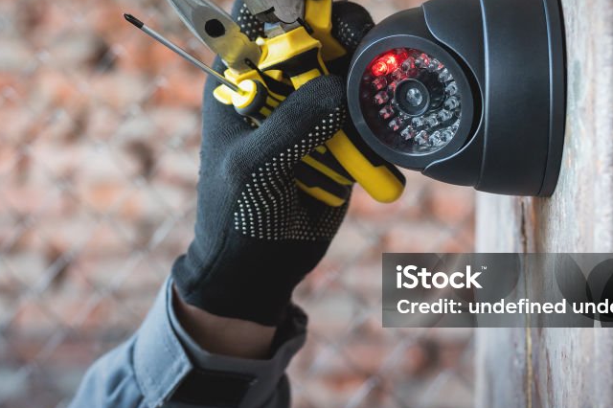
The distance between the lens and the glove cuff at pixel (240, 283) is 57.7 cm.
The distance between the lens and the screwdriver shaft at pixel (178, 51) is 51.6 cm.
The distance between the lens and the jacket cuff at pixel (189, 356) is 58.2 cm.
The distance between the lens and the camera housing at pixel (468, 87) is 45.5 cm.
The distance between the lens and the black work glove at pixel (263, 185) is 52.5 cm.
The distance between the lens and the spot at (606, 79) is 40.8 cm.
